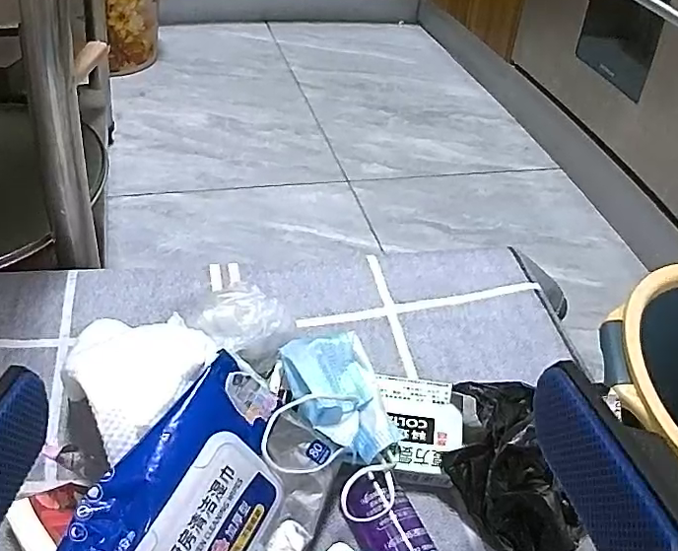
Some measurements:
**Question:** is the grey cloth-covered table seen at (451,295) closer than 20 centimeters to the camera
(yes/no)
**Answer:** no

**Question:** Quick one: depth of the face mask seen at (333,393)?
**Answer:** I'd say 36.0 centimeters.

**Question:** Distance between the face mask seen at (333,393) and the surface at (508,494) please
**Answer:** My estimate is 12.0 centimeters.

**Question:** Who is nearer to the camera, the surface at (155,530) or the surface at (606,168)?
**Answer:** The surface at (155,530) is in front.

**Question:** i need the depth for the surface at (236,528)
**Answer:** Somewhere near 28.7 centimeters.

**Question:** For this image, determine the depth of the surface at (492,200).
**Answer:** Estimated at 103.1 centimeters.

